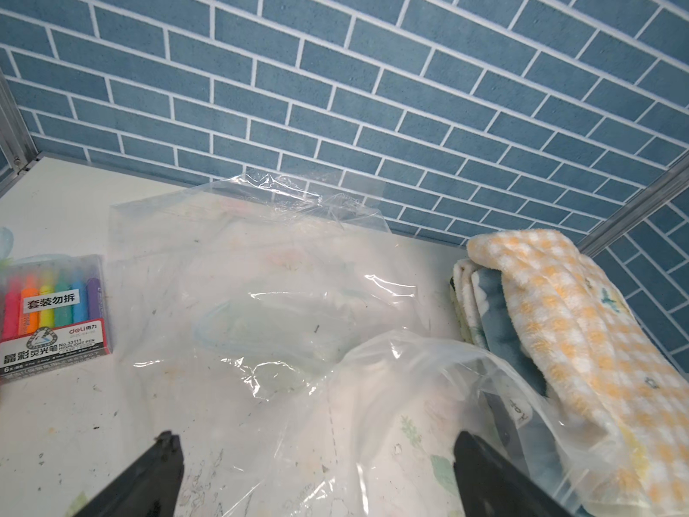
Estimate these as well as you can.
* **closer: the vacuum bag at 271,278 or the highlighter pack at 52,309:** highlighter pack
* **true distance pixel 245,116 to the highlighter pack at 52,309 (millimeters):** 351
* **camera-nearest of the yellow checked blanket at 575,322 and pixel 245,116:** yellow checked blanket at 575,322
